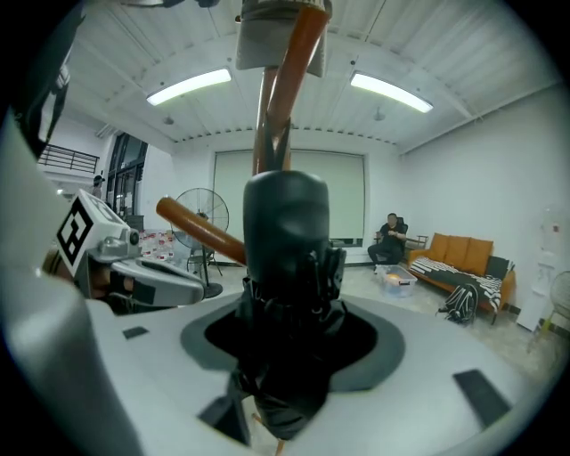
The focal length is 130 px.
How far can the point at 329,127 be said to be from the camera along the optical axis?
7.909ft

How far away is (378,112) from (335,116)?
858 millimetres

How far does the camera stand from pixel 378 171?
270.3 centimetres

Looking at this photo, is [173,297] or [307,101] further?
[307,101]

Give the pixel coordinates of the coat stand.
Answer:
(282, 80)

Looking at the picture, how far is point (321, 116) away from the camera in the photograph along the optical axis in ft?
6.797

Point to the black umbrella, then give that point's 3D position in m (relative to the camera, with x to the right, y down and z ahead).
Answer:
(285,236), at (-0.003, 0.006, 0.075)

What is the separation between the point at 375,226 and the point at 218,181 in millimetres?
3753

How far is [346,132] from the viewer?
8.206 feet

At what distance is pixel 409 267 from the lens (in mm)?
1899

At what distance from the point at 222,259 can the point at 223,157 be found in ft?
7.673

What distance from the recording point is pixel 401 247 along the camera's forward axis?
7.175ft

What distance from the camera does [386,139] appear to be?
247.6cm

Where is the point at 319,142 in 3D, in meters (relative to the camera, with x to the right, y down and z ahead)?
(0.631, -1.823, 2.642)

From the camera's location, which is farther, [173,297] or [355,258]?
[355,258]

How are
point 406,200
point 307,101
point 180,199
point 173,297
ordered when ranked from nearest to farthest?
1. point 173,297
2. point 180,199
3. point 307,101
4. point 406,200

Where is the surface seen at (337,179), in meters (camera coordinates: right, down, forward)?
(1.072, -1.075, 2.914)

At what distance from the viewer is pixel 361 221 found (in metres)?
2.996

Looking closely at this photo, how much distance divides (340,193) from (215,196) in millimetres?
2544
